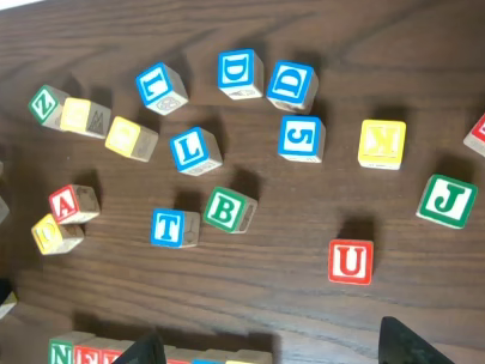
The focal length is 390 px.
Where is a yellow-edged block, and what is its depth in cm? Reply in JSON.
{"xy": [56, 238], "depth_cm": 36.7}
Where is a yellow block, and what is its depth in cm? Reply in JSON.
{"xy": [381, 141], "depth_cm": 27.6}
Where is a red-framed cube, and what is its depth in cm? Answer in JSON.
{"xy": [350, 259], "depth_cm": 28.0}
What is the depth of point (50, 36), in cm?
41.6
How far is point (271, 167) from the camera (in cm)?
33.3
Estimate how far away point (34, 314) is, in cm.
41.0
